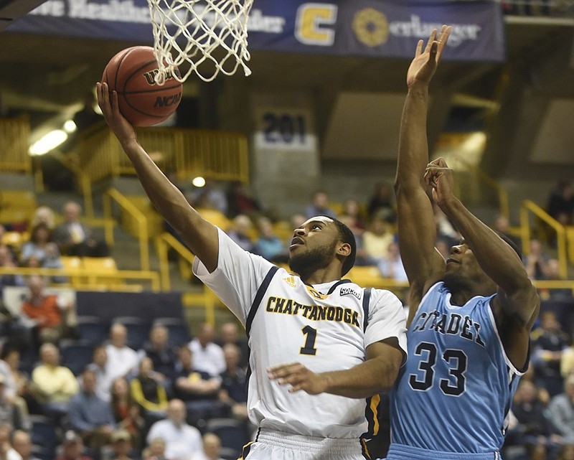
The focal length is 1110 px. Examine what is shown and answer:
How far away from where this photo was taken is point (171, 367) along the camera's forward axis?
39.2ft

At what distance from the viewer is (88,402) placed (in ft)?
35.2

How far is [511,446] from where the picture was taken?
12133mm

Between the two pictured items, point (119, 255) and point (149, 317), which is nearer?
point (149, 317)

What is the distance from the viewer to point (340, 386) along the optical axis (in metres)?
4.19

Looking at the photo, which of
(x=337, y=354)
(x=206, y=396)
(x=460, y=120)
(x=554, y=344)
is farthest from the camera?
(x=460, y=120)

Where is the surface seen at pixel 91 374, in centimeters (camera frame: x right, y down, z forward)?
(-191, 141, 1084)

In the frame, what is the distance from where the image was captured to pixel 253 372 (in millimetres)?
4691

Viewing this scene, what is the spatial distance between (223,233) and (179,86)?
73cm

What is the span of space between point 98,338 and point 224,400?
1.69 metres

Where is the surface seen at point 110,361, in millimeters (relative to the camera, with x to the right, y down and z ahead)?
(-1812, 1350, 11406)

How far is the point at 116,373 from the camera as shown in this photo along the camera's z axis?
1135 cm

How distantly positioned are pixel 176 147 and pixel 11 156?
2.73 meters

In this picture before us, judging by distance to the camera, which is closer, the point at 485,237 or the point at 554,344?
the point at 485,237

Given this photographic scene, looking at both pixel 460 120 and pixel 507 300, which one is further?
pixel 460 120

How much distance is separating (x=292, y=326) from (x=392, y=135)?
15672 millimetres

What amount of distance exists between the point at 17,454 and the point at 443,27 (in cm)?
598

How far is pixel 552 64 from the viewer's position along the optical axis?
19.0 metres

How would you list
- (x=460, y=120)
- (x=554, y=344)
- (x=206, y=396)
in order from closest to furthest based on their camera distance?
(x=206, y=396), (x=554, y=344), (x=460, y=120)

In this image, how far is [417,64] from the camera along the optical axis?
5.43 meters

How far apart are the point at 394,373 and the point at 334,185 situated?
1556 centimetres

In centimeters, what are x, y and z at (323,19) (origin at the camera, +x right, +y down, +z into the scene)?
(52, -305, 1602)

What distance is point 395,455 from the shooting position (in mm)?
4949
